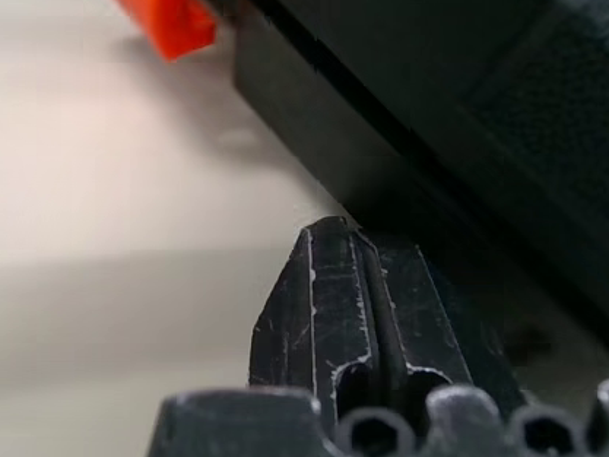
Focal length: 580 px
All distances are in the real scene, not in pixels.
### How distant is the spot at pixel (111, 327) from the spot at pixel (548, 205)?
63 mm or so.

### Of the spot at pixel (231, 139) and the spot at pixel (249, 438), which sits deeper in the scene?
It would be the spot at pixel (231, 139).

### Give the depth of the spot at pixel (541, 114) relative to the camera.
64 mm.

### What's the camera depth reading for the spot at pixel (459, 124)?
Around 69 mm.

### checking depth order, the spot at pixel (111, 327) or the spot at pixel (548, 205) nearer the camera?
The spot at pixel (548, 205) sits closer.

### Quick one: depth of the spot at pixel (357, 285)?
The camera is 69 mm from the spot at pixel (357, 285).

